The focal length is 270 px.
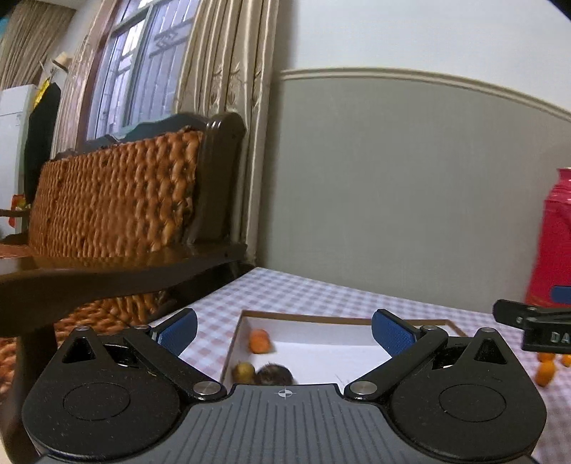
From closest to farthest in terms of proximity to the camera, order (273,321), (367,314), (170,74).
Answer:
1. (273,321)
2. (367,314)
3. (170,74)

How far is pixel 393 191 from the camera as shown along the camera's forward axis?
58.8 cm

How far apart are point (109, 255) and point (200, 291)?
330 millimetres

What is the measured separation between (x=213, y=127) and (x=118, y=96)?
142.1cm

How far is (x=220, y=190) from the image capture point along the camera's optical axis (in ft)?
2.08

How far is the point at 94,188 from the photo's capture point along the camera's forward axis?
30.38 inches

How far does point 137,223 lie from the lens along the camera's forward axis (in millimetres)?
616

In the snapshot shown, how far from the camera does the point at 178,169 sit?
23.43 inches

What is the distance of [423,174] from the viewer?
1.809 ft

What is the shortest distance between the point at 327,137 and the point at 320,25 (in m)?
0.39

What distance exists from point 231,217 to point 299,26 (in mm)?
644

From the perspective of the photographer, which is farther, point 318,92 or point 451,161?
point 318,92

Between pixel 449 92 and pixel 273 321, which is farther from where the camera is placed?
pixel 449 92

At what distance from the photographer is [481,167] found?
485mm

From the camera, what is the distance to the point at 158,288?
1.380 ft

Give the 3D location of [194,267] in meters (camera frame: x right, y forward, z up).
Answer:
(-0.180, 0.507, -0.043)

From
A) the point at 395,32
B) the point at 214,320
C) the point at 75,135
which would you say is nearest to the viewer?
the point at 214,320

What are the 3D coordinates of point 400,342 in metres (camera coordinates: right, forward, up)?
(0.050, 0.104, -0.043)

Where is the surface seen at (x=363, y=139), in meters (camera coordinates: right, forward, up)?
(0.192, 0.598, 0.259)

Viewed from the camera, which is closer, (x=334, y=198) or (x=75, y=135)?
(x=334, y=198)

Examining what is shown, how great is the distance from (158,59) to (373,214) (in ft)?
4.52

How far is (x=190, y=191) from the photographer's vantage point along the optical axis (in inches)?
23.01

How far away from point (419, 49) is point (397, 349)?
0.76 metres
